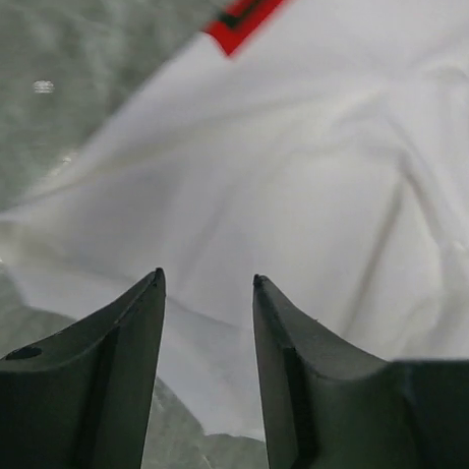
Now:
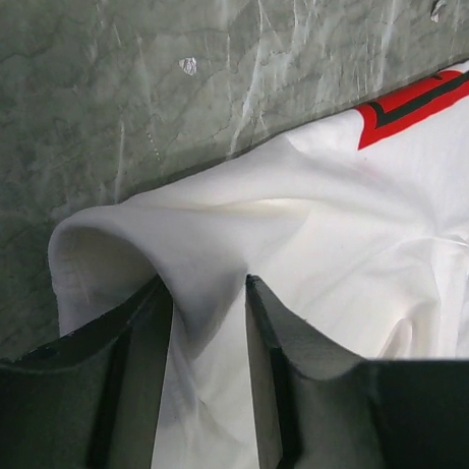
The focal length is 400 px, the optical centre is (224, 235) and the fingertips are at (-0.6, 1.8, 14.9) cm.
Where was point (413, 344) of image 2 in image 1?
[418, 197]
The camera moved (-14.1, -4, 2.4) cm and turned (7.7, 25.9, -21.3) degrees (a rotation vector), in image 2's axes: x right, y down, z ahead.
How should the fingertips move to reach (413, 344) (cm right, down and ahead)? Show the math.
Same point in image 1: (418, 197)
Lens distortion: small
With the camera's turn undone = (418, 197) rotated by (-7.7, -25.9, 21.3) degrees = (219, 286)
Disparity in x = 219 - 413 = -194 px
Pixels from centre = 219 - 224 = -5 px
Depth = (focal length * move right - pixels from centre * move ahead) / disparity = (400 * (-14.1) - (-5) * 2.4) / (-194) = (-5640 - (-12)) / (-194) = -5628 / (-194) = 29.0 cm
Right of the camera: about 13.9 cm
Down from the camera: about 8.0 cm
Offset = (right, down, depth) - fingertips = (13.9, 8.0, 29.0) - (-0.6, 1.8, 14.9) = (14.5, 6.2, 14.1) cm
Would closing now pinch that exact spot? no
